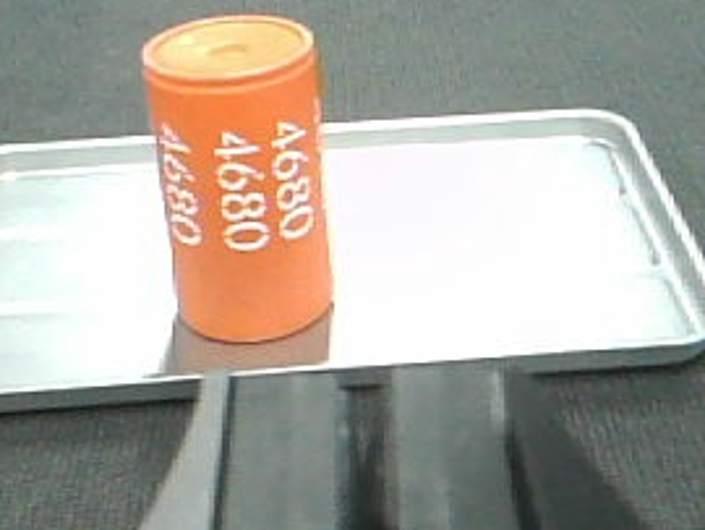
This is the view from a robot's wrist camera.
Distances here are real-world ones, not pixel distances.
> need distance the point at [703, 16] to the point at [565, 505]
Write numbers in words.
Forty-nine centimetres
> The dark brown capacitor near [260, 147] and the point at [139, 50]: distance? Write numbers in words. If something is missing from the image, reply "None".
None
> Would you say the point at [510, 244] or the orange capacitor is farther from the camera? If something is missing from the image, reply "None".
The point at [510, 244]
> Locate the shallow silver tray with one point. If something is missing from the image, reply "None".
[557, 241]
